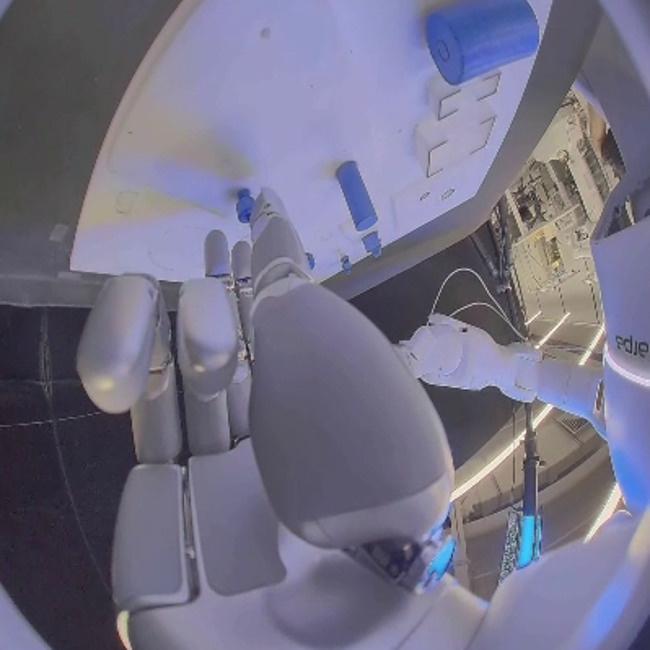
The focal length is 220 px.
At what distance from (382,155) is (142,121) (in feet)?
0.558

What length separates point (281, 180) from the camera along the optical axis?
0.146 m

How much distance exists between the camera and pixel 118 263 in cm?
13.9

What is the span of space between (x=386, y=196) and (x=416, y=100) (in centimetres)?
10.9

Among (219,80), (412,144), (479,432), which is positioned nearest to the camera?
(219,80)

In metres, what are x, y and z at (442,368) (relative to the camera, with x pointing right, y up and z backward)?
(0.215, -0.067, -0.374)

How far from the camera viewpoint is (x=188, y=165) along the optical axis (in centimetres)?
9.9

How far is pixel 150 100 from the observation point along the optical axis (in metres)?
0.055

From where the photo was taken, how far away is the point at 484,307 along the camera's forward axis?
0.686 metres

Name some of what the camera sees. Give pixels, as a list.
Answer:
- small blue peg (243,204)

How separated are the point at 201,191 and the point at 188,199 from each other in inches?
0.43

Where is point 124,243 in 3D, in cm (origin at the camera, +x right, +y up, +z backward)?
(-16.0, 4.9, -12.4)

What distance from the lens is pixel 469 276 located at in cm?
69.8

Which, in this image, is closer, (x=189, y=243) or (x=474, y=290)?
(x=189, y=243)

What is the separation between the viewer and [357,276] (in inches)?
21.15

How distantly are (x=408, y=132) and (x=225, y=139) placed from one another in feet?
0.446

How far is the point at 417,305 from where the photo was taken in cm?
73.6

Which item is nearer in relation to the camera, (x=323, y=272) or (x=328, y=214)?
(x=328, y=214)
